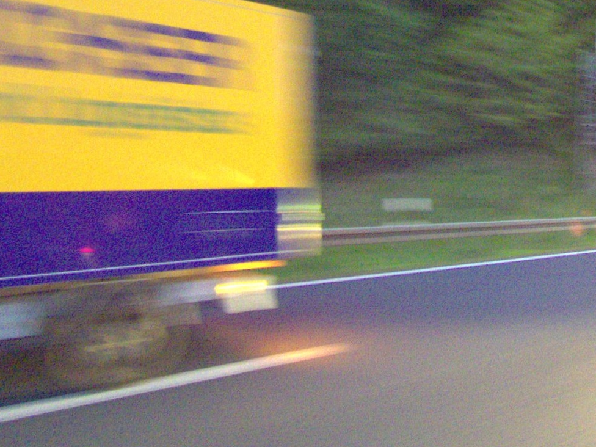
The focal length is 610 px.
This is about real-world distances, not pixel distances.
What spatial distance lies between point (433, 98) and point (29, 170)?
17.6 m

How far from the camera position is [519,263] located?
37.7 feet

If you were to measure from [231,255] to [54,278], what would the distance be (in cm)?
129

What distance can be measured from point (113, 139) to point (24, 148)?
0.56 m

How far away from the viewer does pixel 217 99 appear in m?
5.10

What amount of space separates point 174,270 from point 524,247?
37.8 ft

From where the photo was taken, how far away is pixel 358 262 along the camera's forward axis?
11.4 m

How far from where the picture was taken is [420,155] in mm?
19509

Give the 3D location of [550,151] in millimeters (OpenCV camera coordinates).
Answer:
(11239, -3064, 25530)

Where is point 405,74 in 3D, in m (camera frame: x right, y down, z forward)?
(3.76, -5.03, 20.70)

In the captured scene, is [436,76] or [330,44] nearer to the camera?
[330,44]

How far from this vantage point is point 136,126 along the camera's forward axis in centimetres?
476

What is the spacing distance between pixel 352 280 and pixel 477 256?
425 centimetres

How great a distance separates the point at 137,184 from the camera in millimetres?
4773

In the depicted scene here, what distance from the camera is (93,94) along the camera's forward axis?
15.0 ft

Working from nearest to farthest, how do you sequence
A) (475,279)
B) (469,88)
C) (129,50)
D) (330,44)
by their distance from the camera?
1. (129,50)
2. (330,44)
3. (475,279)
4. (469,88)

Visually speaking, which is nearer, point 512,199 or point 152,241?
point 152,241

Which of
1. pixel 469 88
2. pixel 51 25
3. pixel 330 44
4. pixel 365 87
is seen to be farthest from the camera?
pixel 469 88

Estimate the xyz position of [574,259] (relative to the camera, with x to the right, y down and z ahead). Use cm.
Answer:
(573, 74, 1191)

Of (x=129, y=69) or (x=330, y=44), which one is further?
(x=330, y=44)

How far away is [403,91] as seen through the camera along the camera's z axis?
64.5 feet

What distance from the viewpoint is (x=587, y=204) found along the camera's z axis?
70.8ft

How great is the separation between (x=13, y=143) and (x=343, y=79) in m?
16.1
